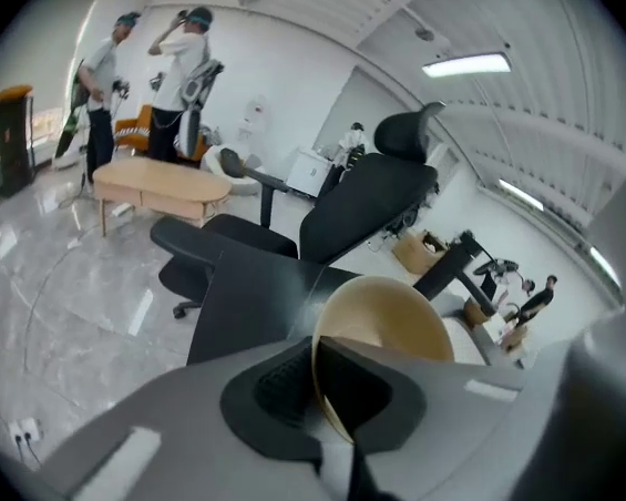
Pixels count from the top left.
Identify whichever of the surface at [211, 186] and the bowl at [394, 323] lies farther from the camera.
surface at [211, 186]

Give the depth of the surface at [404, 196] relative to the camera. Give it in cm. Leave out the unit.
30.0

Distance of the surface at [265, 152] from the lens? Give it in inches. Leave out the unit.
102.5

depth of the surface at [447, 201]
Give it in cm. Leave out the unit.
337.4

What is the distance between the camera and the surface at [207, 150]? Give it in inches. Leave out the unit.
79.9

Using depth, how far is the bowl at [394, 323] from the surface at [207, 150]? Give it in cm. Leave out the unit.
293.0

